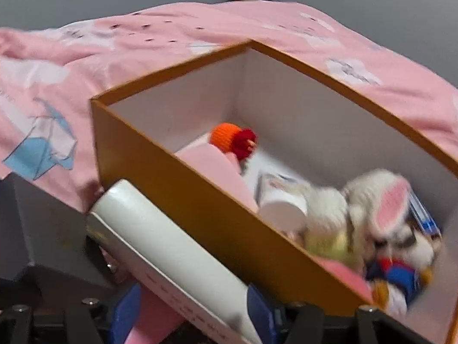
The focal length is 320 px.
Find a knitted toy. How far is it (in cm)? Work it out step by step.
Pixel: (227, 136)
Opposite edges: (214, 128), (253, 150)
Size in pixels = √((253 - 214)² + (150 - 128)²) = 45 px
Actual size ≈ 4.9 cm
Distance from the camera = focal length · actual size / size in pixels = 320 · 4.9 / 45 = 34.8 cm
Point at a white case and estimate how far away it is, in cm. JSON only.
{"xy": [125, 222], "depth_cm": 17.2}
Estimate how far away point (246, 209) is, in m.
0.17
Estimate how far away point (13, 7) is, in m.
1.01
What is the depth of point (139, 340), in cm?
20.9
